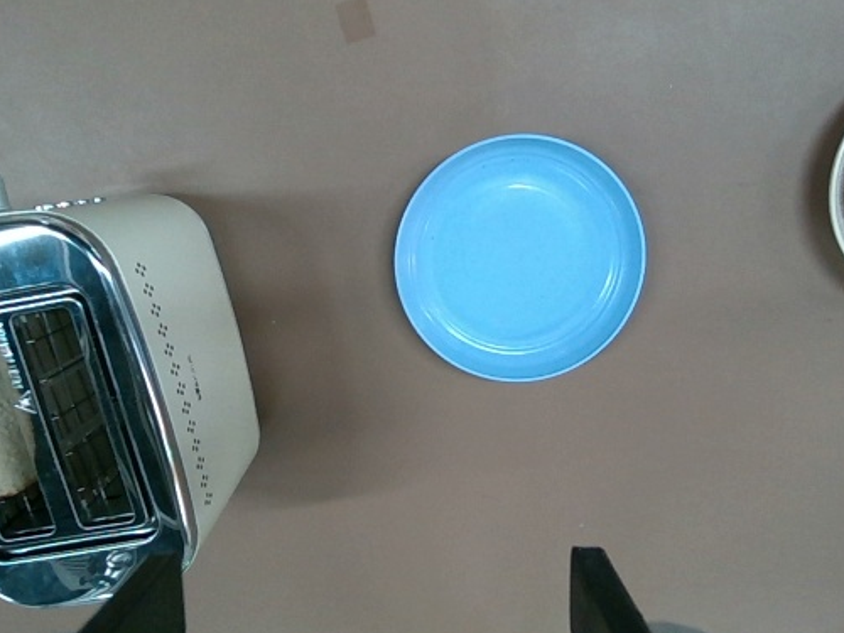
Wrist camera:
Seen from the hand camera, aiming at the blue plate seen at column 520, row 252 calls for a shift up.
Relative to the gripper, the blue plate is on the right.
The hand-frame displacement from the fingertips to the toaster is 17.3 cm to the left, 5.5 cm up and 21.0 cm forward.
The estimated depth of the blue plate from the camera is 53.6 cm.
